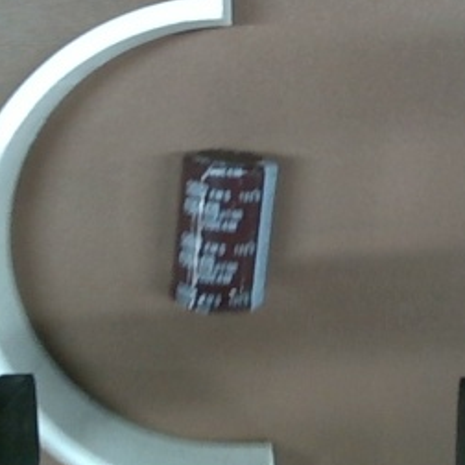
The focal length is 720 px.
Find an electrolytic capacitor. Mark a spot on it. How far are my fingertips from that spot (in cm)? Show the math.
Where the fingertips would meet: at (247, 416), depth ≈ 16.4 cm
Electrolytic capacitor: at (224, 233), depth ≈ 21.4 cm
Ahead = object depth - fingertip depth = 21.4 - 16.4 = 5.0 cm
Right of the fingertips ≈ -1.0 cm
Down from the fingertips ≈ -3.6 cm
Straight-line distance = √(ahead² + right² + down²) = √(5.0² + (-1.0)² + (-3.6)²) = 6.2 cm
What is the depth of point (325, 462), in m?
0.257
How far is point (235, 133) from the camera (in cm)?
23.9
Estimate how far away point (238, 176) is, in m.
0.212
